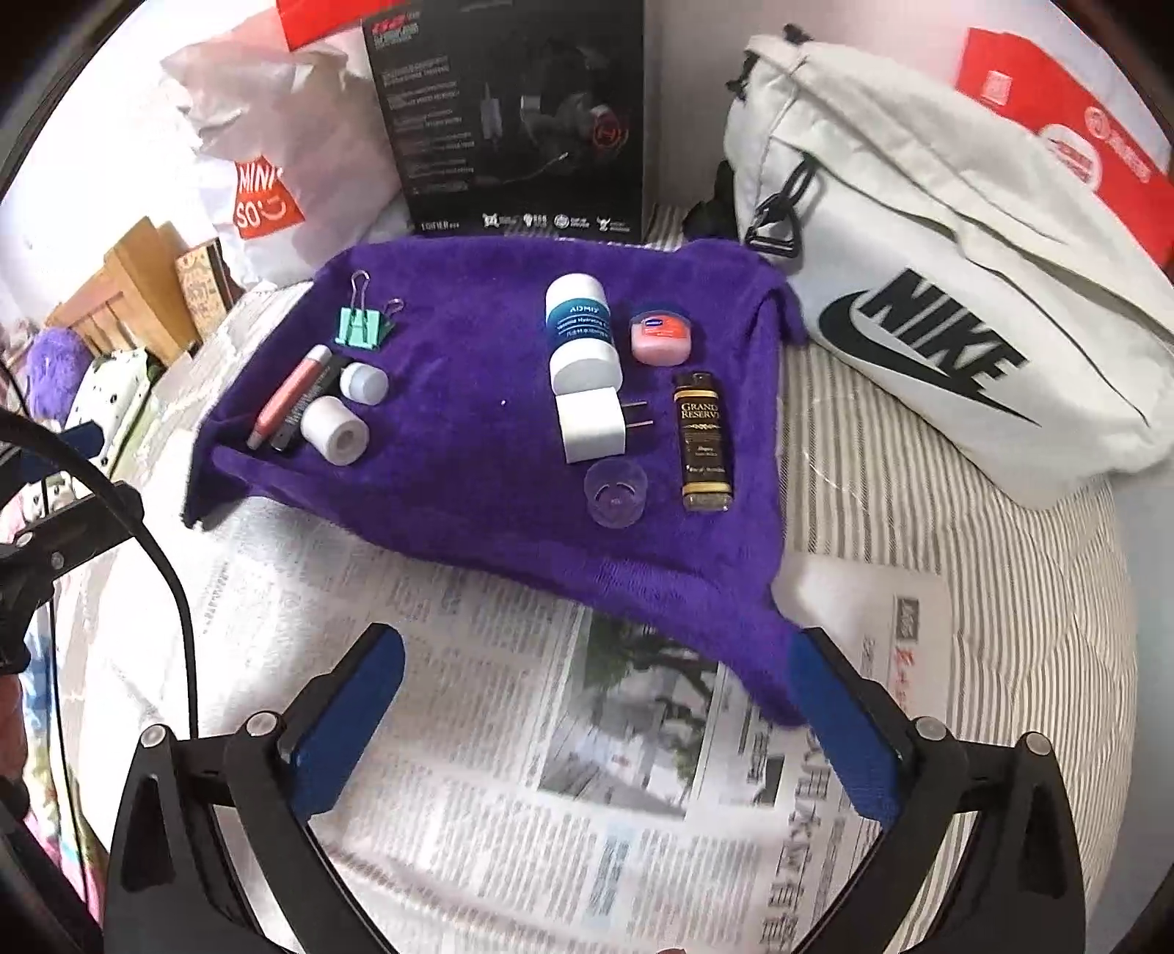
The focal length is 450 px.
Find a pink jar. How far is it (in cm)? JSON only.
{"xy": [662, 336], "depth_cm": 23.3}
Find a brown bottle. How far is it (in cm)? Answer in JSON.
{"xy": [703, 441], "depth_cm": 20.9}
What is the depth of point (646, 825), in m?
0.143
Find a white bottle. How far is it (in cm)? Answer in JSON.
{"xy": [581, 334], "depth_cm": 21.4}
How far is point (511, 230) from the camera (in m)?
0.327
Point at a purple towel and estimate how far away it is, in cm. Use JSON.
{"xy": [470, 470], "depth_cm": 21.9}
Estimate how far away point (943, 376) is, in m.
0.187
